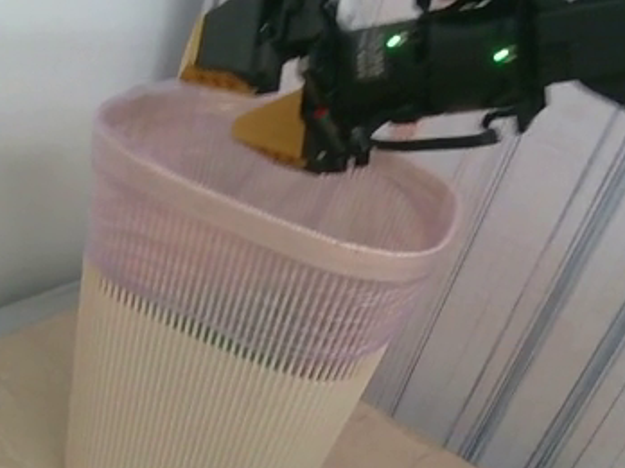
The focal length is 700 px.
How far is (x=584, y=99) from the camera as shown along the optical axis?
27.52 inches

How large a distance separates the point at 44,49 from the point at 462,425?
622 mm

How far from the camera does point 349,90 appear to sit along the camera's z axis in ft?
1.35

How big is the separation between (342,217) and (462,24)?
0.28 m

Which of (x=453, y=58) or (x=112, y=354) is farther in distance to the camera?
(x=112, y=354)

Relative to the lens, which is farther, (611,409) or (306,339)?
(611,409)

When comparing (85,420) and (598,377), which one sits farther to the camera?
(598,377)

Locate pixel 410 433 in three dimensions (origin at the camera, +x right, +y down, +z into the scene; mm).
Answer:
(110, 224, 768)

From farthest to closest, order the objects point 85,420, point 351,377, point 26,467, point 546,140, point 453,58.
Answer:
point 546,140 → point 26,467 → point 85,420 → point 351,377 → point 453,58

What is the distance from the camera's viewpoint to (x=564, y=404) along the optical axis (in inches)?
29.93

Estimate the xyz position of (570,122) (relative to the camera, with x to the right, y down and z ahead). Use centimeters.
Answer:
(25.7, -11.0, 70.9)

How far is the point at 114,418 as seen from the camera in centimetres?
49.6

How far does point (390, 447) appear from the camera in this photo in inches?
28.83

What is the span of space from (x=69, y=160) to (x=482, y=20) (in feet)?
1.92

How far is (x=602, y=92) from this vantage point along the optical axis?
0.37 meters

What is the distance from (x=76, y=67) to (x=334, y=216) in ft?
1.14

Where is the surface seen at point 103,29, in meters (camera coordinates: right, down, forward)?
(-0.228, -0.222, 0.787)

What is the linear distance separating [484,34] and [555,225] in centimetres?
40.2

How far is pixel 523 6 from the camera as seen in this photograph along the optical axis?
1.215 ft

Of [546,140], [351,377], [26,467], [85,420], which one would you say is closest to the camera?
[351,377]

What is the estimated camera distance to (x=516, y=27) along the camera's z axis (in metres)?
0.37

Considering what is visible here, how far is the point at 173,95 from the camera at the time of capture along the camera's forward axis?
55.9cm

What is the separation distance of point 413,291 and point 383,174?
0.19 m
